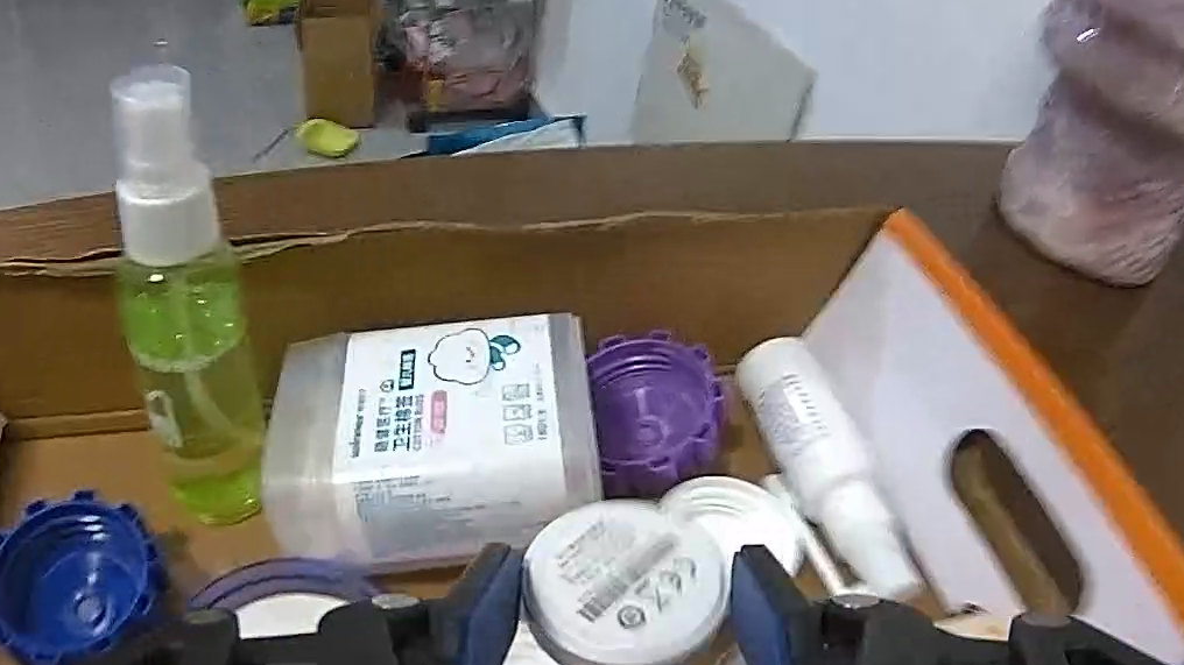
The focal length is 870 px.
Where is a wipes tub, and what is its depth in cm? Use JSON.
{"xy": [429, 440], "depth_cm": 20.3}
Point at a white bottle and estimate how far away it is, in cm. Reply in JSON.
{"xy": [815, 440], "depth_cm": 26.1}
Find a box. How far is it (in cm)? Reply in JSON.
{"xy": [989, 318], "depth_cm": 24.7}
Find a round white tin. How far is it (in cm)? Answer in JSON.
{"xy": [627, 594], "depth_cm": 13.3}
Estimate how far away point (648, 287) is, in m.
0.272
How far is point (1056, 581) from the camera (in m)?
0.215
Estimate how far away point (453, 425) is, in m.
0.206
